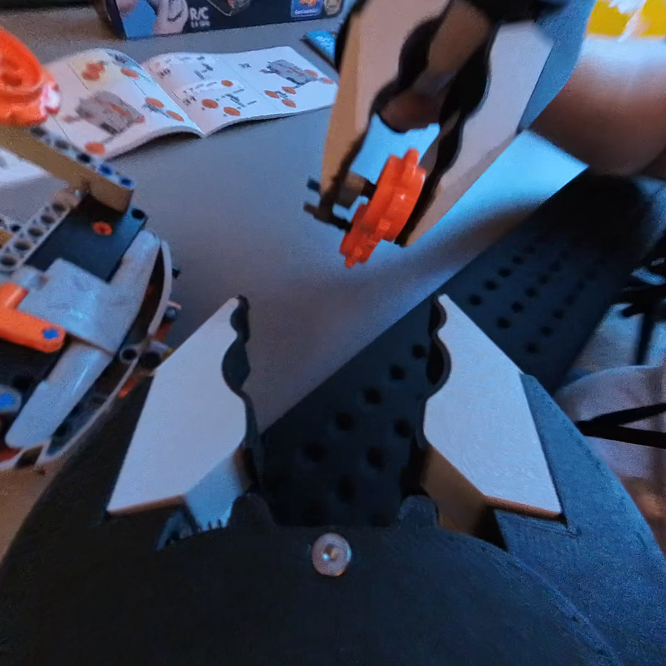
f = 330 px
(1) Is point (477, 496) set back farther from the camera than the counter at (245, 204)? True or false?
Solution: False
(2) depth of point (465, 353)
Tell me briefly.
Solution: Looks like 9.6 centimeters.
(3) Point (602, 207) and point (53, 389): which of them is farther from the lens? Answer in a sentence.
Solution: Point (602, 207) is farther.
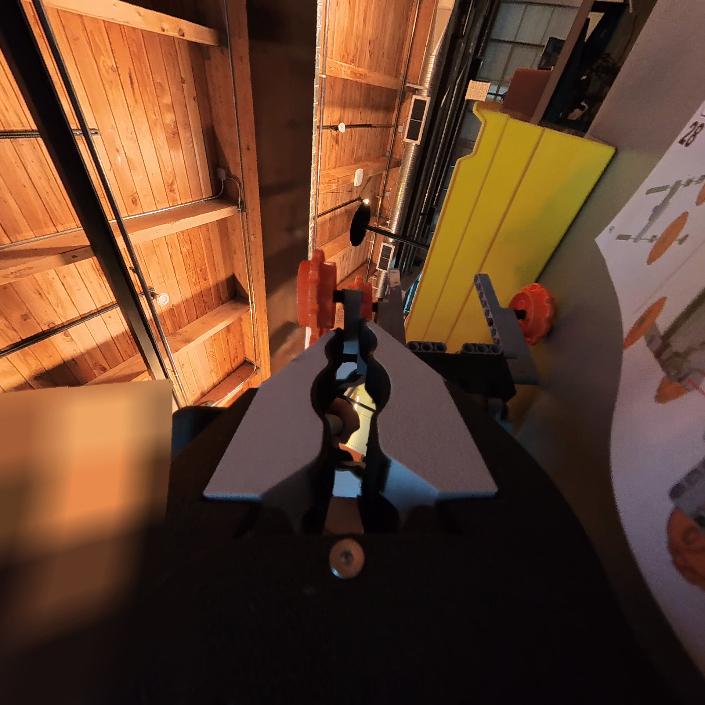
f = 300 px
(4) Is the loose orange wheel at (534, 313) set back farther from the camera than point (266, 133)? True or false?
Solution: False
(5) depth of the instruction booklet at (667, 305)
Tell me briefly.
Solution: Looks like 8.1 centimeters.
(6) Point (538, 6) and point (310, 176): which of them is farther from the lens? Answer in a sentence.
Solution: Point (538, 6) is farther.
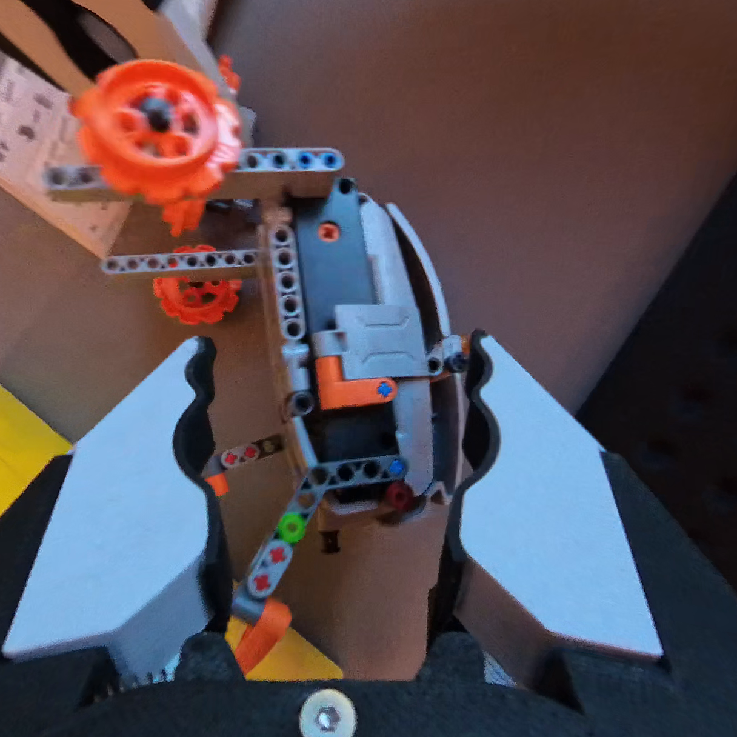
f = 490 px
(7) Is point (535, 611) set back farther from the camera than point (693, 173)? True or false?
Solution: False
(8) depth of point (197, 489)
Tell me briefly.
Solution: Looks like 8.0 centimeters.
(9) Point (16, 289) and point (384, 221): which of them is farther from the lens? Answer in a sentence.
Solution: Point (16, 289) is farther.
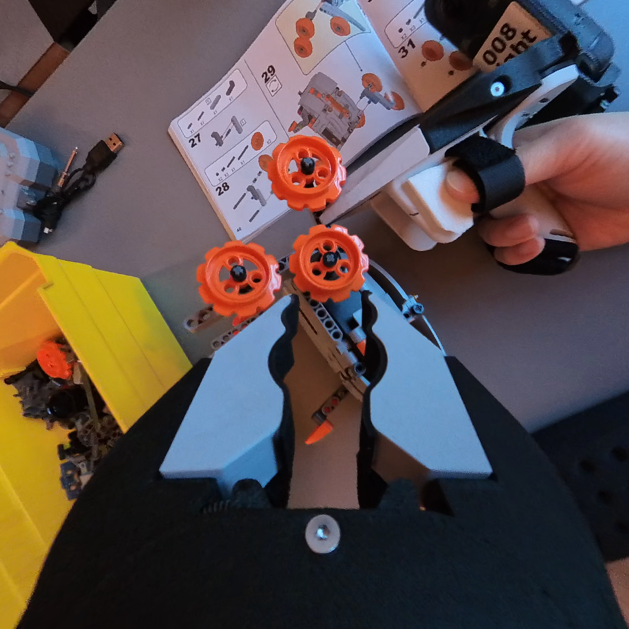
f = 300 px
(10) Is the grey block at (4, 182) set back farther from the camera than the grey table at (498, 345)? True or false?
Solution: True
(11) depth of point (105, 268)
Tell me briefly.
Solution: Looks like 31.2 centimeters.
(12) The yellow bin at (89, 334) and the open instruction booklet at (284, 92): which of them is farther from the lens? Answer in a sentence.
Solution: The open instruction booklet is farther.
